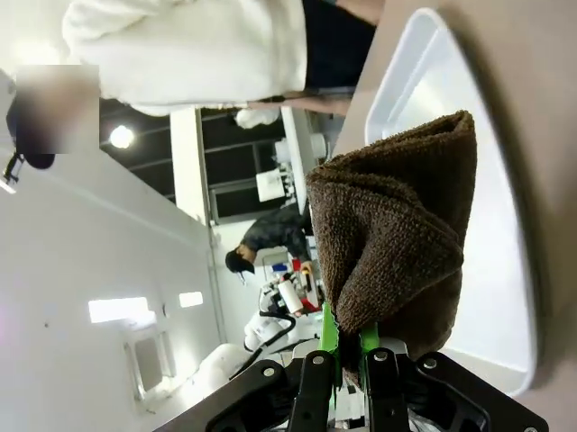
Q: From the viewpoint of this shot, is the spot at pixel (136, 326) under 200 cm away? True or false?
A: false
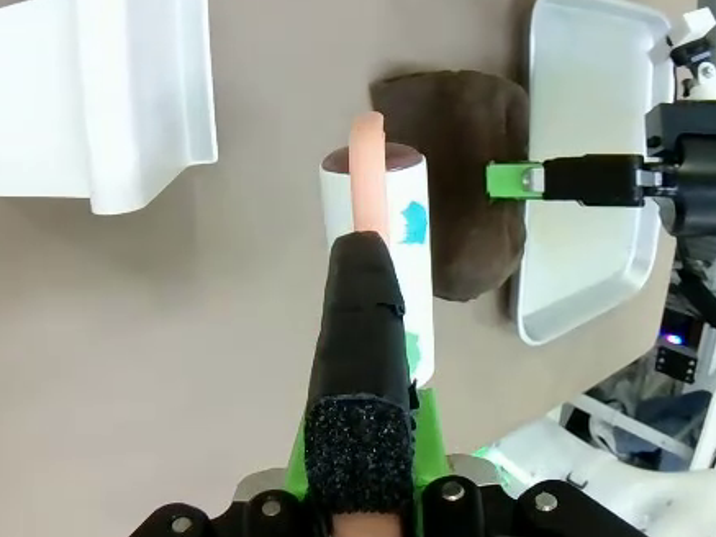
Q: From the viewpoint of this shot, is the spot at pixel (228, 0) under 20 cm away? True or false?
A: false
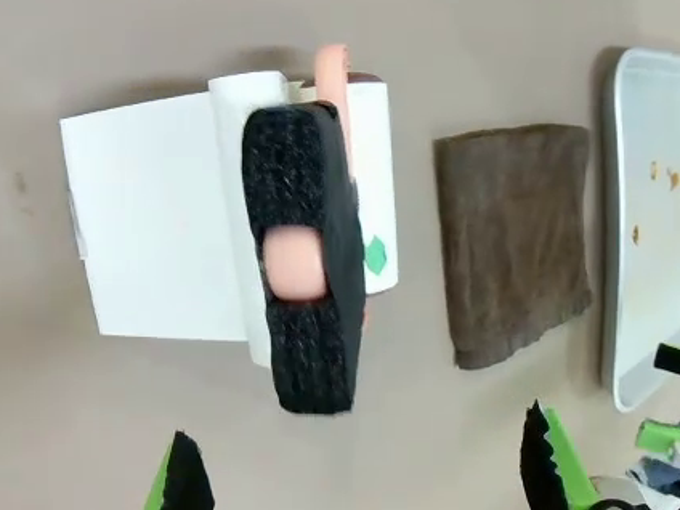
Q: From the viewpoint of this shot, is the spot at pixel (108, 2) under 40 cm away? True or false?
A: true
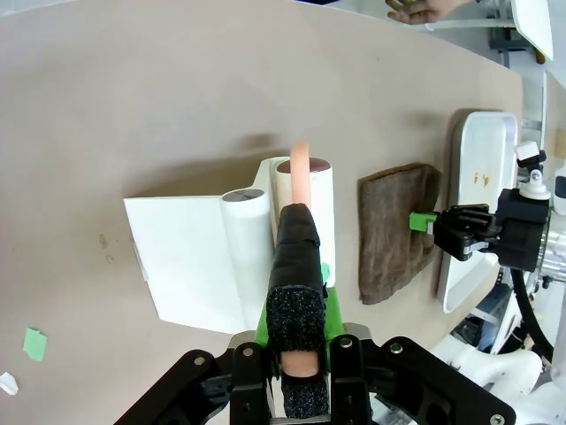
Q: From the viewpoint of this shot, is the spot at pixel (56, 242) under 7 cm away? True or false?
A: false
